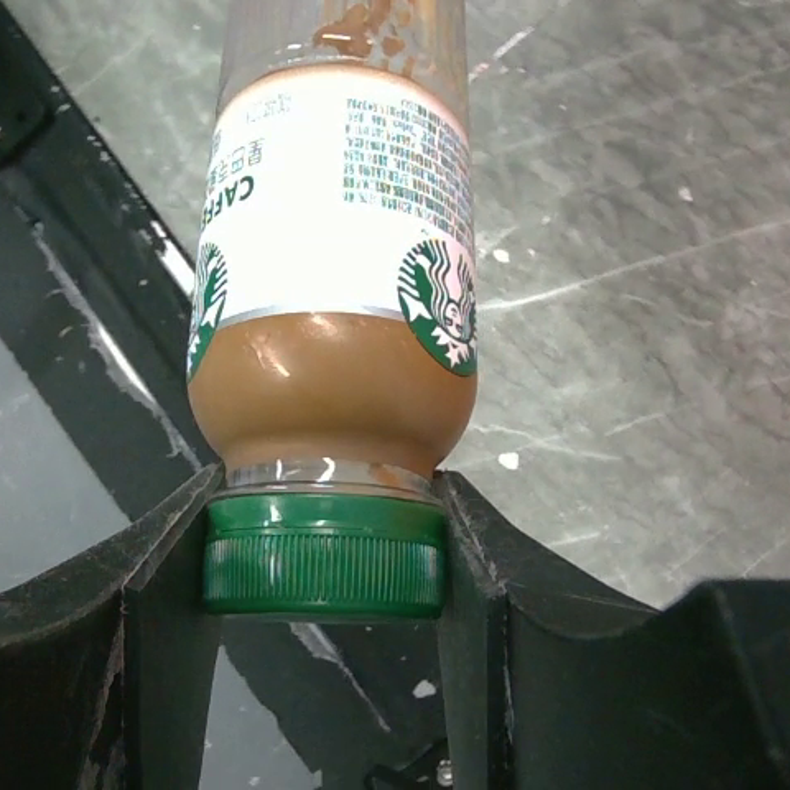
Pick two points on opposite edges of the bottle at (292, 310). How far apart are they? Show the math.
True span ~ 4.7 cm
Edges: (193, 310), (474, 310)
Span in the image = 474 - 193 = 281 px
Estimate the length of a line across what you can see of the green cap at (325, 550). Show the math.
True span ~ 1.8 cm
Edges: (323, 617), (328, 494)
Span in the image = sqrt((328 - 323)**2 + (617 - 494)**2) = 123 px
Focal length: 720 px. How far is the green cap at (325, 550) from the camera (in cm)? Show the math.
Distance from the camera = focal length * true span / span in the image = 720 * 1.8 / 123 = 10.5 cm
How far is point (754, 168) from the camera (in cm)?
34.9
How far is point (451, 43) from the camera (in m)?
0.140
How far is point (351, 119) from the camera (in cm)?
11.9
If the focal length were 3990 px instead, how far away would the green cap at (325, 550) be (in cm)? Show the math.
Distance from the camera = focal length * true span / span in the image = 3990 * 1.8 / 123 = 58.4 cm
